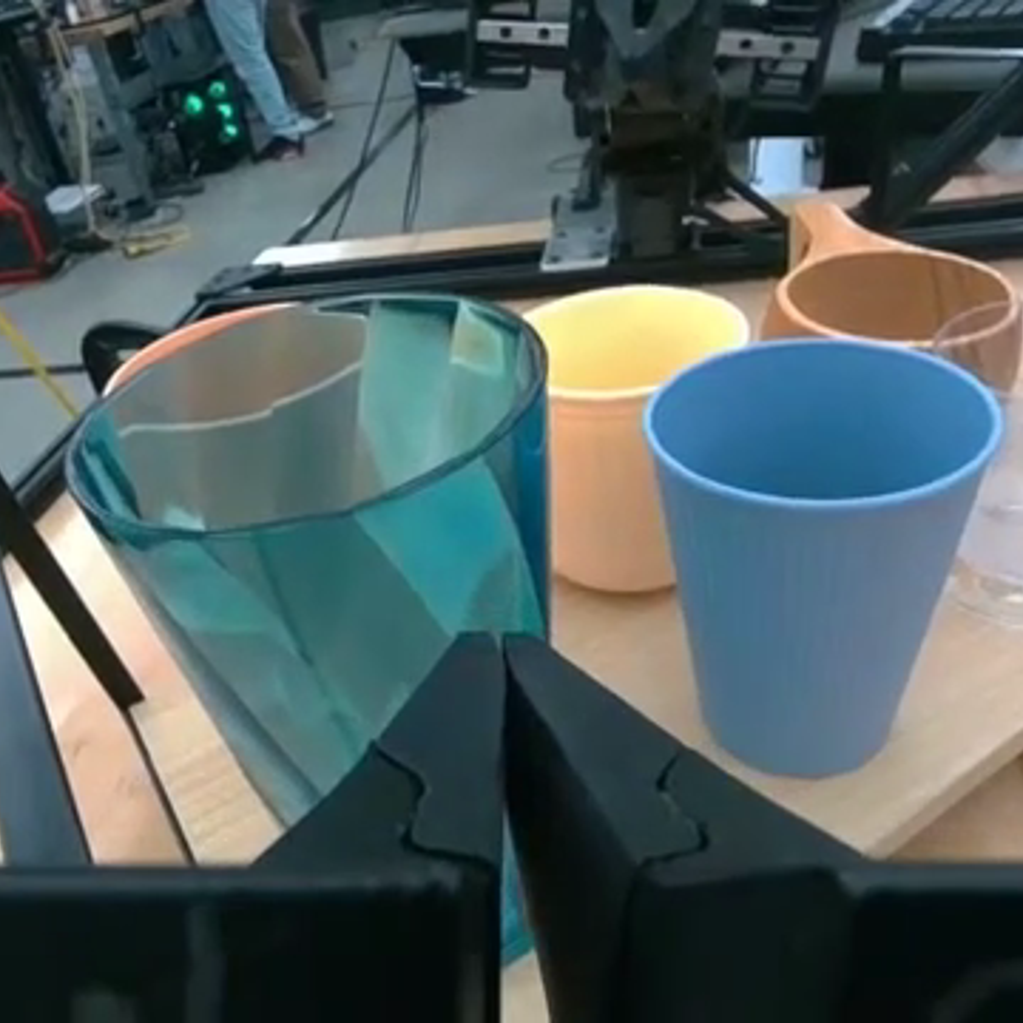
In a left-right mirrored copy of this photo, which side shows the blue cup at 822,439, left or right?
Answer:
left
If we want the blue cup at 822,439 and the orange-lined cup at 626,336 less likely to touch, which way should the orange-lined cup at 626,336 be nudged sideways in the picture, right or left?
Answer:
left
